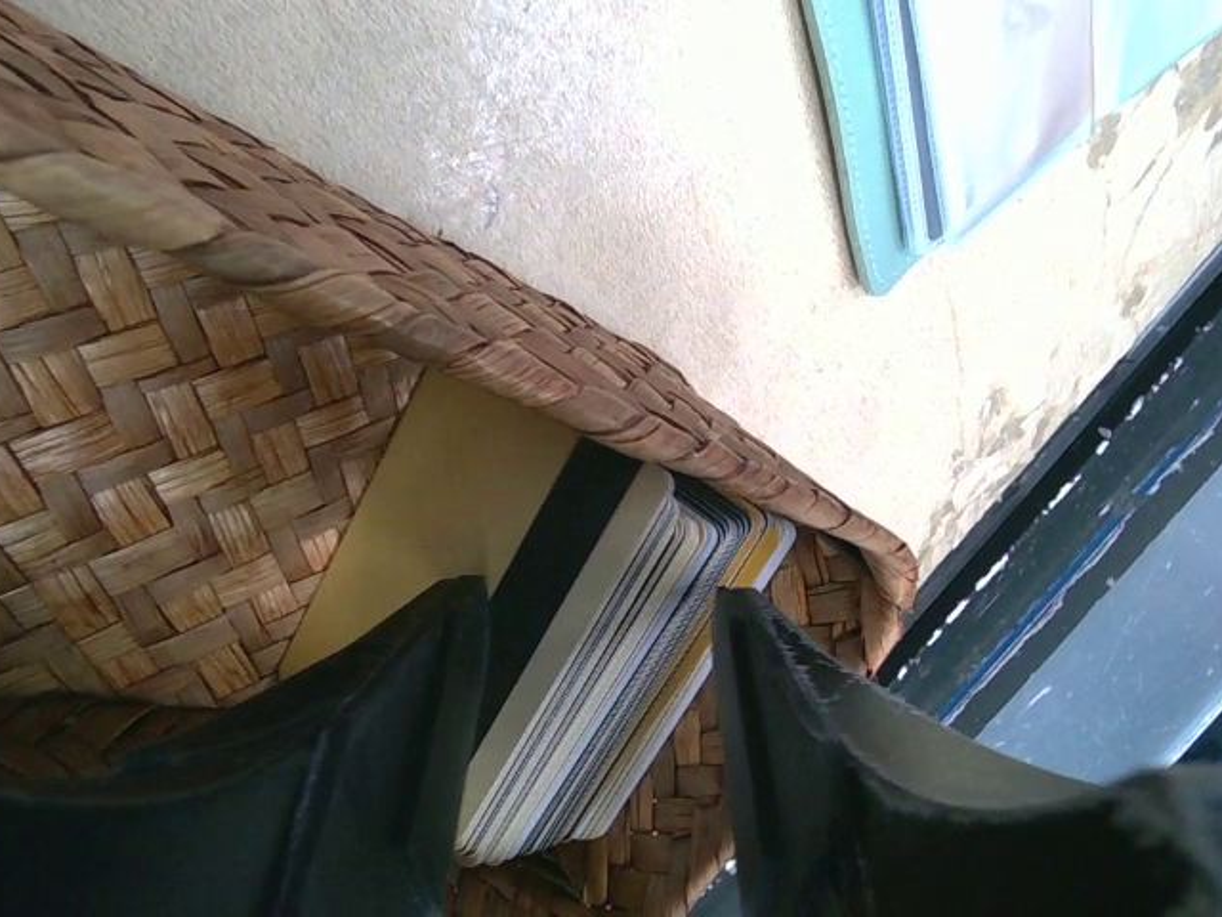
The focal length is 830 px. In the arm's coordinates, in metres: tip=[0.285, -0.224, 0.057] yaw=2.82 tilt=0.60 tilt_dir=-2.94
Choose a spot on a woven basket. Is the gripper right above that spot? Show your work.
Woven basket: pixel (138, 323)
Going straight down, the gripper lands at: (600, 598)
Gap right in the image ≈ -0.058 m
Gap up in the image ≈ 0.049 m
Image right, in the arm's axes = (cos(yaw), sin(yaw)) = (cos(2.82), sin(2.82)) = (-0.949, 0.316)
Image up, in the arm's axes = (-sin(yaw), cos(yaw)) = (-0.316, -0.949)
Move = gap right * image right + gap up * image up = -0.058 * (-0.949, 0.316) + 0.049 * (-0.316, -0.949) = (0.040, -0.065) m
New position = tip + move = (0.285, -0.224) + (0.040, -0.065) = (0.325, -0.289) m
Distance to move = sqrt(0.040^2 + (-0.065)^2) = 0.076 m
Lined up (within 0.02 m)? 0.076 >= 0.02, so no
